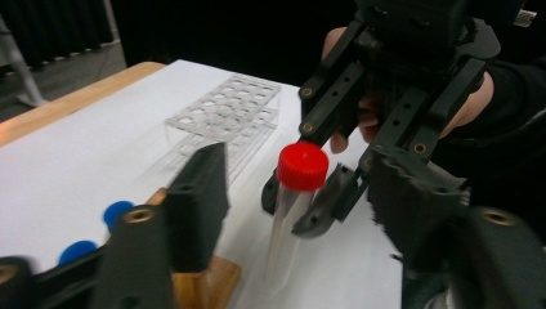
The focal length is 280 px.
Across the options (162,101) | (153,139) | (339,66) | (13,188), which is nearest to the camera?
(339,66)

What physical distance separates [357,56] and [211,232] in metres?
0.132

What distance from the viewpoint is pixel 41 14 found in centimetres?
186.1

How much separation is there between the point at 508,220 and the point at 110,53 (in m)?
2.730

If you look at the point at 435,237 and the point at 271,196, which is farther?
the point at 271,196

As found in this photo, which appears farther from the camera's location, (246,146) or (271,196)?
(246,146)

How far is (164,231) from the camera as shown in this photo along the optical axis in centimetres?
6.7

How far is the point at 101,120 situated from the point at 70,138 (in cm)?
5.3

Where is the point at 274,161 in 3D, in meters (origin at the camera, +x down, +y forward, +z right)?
(0.009, 0.382, 0.003)

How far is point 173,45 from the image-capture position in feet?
4.104

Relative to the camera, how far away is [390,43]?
152 mm

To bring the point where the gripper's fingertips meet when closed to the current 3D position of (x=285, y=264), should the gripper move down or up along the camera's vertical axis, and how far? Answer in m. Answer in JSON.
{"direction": "down", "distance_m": 0.053}

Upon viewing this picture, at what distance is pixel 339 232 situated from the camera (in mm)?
297

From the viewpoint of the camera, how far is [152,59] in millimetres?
1373

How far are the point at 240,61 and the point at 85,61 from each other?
167.5cm

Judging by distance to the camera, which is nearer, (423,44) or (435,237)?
(435,237)

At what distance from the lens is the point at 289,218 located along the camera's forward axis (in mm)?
129

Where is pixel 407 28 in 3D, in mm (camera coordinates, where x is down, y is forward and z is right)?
(-64, 140, 68)

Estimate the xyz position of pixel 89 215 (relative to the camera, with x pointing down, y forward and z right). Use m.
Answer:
(0.063, 0.289, -0.191)

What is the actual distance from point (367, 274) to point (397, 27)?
215 mm

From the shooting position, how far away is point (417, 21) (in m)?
0.132

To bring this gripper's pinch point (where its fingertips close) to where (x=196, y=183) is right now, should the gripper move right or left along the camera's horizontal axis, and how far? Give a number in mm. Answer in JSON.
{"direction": "left", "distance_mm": 31}

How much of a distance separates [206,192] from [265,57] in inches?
39.92

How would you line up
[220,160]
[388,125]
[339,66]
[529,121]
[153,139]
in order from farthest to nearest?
[153,139], [529,121], [339,66], [388,125], [220,160]

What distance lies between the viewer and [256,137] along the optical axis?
0.407m

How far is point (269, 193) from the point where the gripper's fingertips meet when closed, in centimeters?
3.0

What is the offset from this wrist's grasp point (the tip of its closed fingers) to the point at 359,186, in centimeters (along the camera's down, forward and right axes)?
(0.8, 2.5, 3.4)
